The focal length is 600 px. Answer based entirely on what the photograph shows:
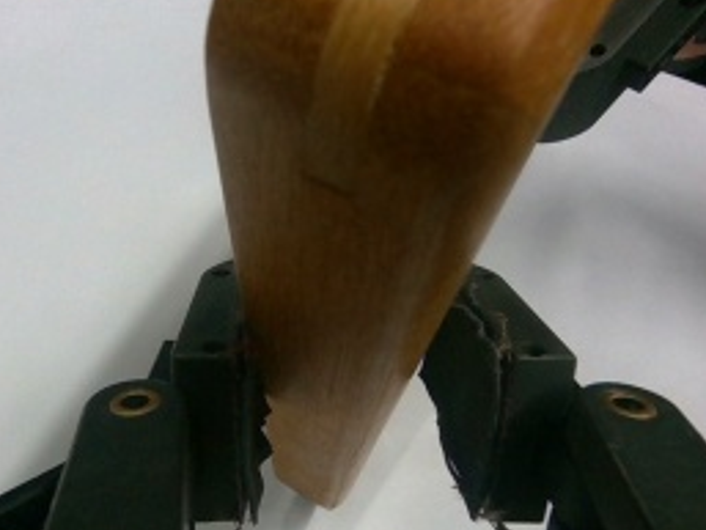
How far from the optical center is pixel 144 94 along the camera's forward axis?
0.31m

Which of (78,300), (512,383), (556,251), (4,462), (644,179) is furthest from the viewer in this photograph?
(644,179)

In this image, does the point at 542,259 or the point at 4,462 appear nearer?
the point at 4,462

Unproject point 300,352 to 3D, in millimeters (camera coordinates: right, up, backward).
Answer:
(-8, -12, -84)

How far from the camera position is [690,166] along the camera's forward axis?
1.220 feet

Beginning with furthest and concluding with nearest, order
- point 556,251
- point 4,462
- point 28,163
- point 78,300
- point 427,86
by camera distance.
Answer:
point 556,251, point 28,163, point 78,300, point 4,462, point 427,86

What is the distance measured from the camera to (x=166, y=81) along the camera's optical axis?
12.63 inches

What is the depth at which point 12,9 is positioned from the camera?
0.34 m

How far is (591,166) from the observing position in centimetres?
35.3

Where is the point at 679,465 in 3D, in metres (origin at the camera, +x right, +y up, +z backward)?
(0.034, -0.021, -0.066)

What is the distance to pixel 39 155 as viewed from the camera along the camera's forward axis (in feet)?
0.87

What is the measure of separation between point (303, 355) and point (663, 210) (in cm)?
31.0

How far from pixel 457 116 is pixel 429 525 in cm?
17.8

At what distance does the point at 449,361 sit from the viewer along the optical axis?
96 millimetres

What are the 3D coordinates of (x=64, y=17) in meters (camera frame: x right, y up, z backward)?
(-0.172, 0.148, -0.341)

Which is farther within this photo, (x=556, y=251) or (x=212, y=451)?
(x=556, y=251)

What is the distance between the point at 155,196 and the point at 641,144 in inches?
11.32

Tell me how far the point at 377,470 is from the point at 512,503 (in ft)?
0.41

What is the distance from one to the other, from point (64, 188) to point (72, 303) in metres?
0.07

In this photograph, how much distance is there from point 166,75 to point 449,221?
1.016 ft

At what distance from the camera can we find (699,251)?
1.049 ft

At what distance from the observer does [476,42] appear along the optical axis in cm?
4.4

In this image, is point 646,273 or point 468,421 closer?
point 468,421
